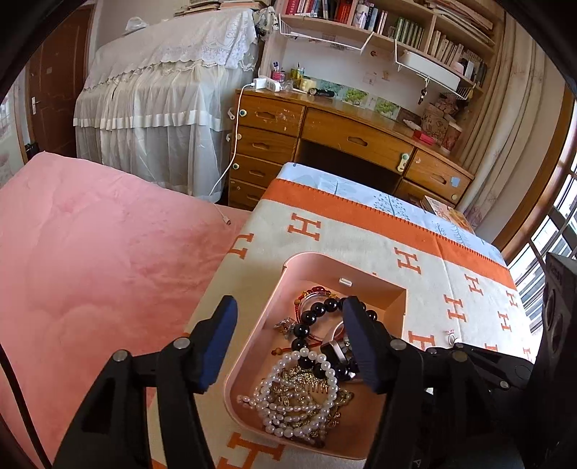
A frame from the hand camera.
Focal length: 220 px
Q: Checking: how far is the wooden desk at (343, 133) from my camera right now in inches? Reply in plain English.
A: The depth of the wooden desk at (343, 133) is 33.0 in.
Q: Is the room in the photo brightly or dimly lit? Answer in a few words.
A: Brightly lit
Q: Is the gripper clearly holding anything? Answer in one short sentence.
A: No, its black fingers are open and are not clearly holding anything.
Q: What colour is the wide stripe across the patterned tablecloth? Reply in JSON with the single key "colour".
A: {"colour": "orange"}
